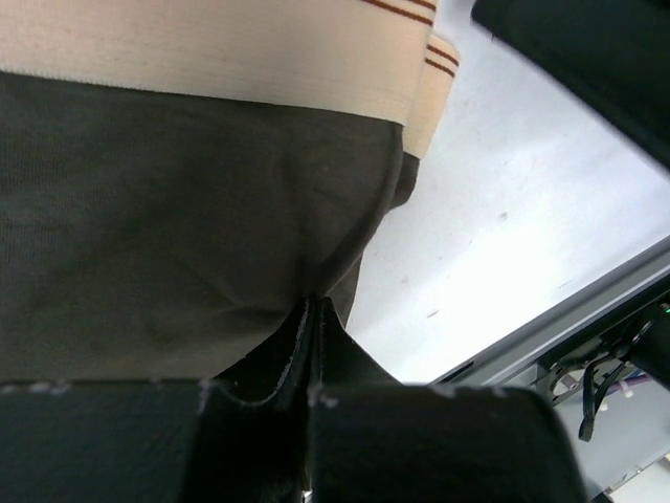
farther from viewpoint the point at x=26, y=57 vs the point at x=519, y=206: The point at x=519, y=206
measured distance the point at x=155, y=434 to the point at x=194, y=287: 0.097 m
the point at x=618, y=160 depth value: 0.200 m
